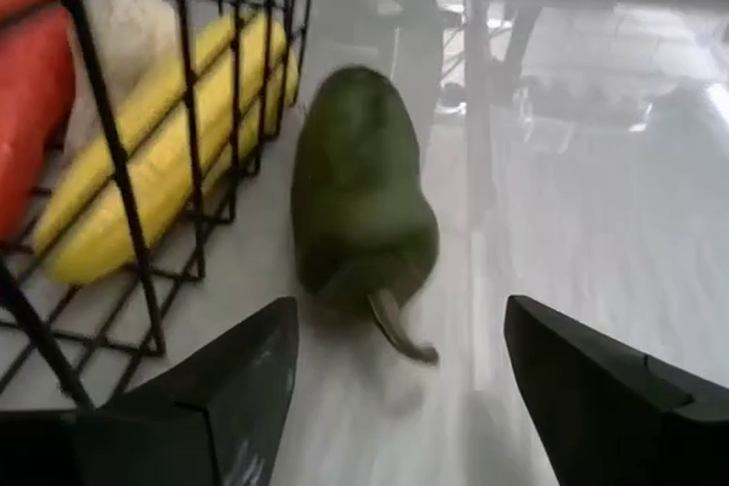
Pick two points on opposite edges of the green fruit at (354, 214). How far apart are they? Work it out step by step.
True size ≈ 4.4 cm
Opposite edges: (292, 214), (433, 214)
Apparent size = 433 - 292 = 141 px
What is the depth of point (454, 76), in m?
0.259
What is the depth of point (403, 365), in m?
0.136
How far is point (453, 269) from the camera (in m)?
0.162
